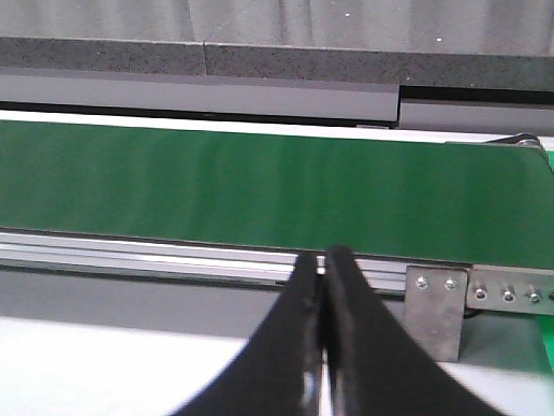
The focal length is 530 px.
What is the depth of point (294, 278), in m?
0.10
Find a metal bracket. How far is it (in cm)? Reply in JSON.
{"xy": [435, 289], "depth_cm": 30.1}
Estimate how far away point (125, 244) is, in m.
0.32
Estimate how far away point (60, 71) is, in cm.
64.1
